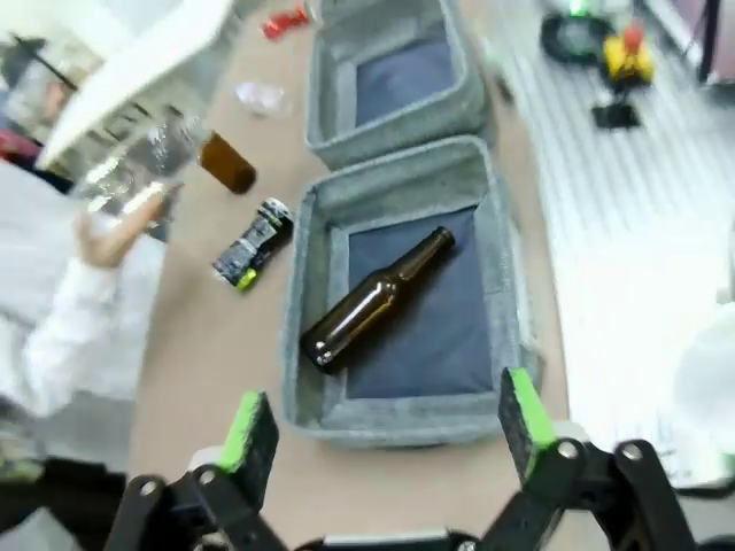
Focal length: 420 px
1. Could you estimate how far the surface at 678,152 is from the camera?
The depth is 19.7 inches.
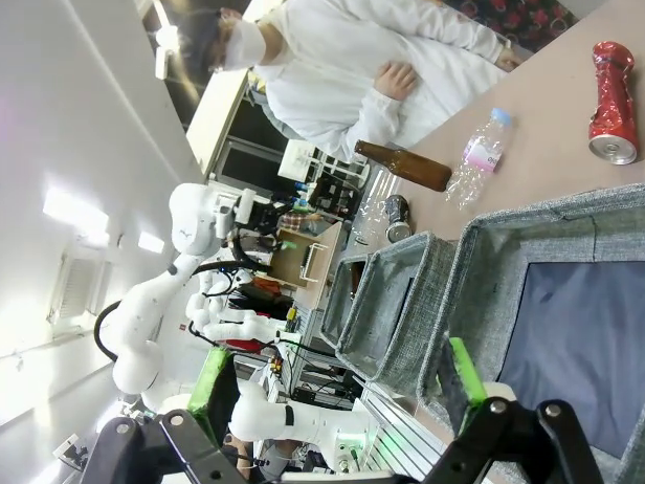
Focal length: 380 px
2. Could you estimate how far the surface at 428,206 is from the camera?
The depth is 30.4 inches.
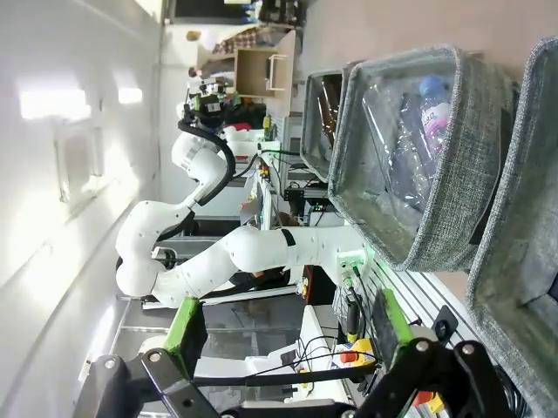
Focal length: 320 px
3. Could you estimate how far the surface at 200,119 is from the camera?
The depth is 30.0 inches.
